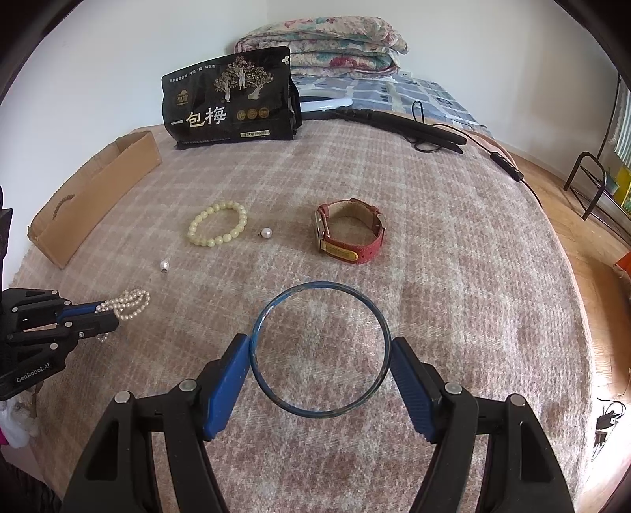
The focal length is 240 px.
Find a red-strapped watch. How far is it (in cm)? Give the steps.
Location: (353, 253)
Endpoints: (313, 215), (382, 242)
Apparent size = sqrt((382 - 313)^2 + (242 - 215)^2) = 74 px
True size: about 5.6 cm
Depth = focal length * true size / apparent size = 240 * 5.6 / 74 = 18.2 cm
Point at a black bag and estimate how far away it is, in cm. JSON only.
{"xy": [237, 97], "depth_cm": 27.7}
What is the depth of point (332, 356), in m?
0.139
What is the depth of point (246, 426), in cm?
11.5
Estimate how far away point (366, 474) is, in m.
0.096
